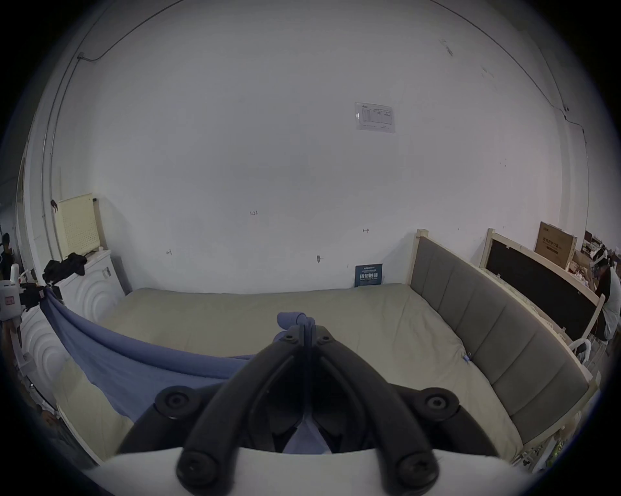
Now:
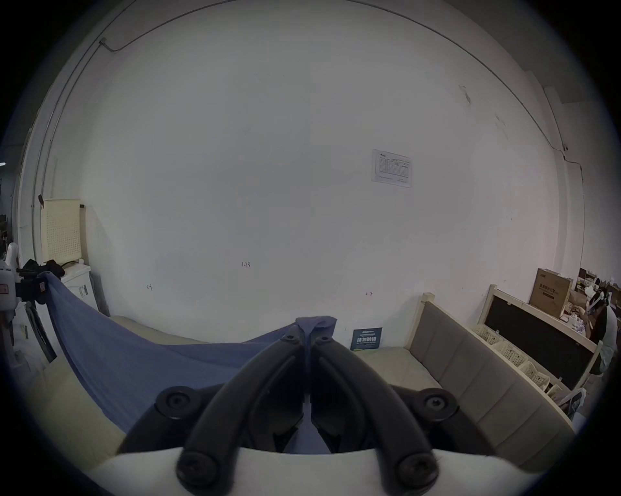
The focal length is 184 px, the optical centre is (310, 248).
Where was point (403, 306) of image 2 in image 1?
[400, 243]
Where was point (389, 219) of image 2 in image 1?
[376, 161]
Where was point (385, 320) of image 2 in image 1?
[385, 256]
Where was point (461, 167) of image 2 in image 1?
[444, 114]
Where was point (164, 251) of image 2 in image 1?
[180, 215]
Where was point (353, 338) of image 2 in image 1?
[356, 275]
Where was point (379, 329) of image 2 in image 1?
[380, 266]
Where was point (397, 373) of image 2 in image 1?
[398, 303]
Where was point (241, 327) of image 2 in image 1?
[254, 272]
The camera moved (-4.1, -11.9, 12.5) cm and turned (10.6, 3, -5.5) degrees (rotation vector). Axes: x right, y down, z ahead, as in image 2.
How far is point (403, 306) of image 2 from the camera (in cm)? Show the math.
Same point in image 1: (400, 243)
Lens distortion: too large to triangulate
Depth by eye: about 92.9 cm
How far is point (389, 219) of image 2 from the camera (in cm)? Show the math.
Same point in image 1: (376, 161)
Lens distortion: too large to triangulate
Depth by eye: about 83.3 cm
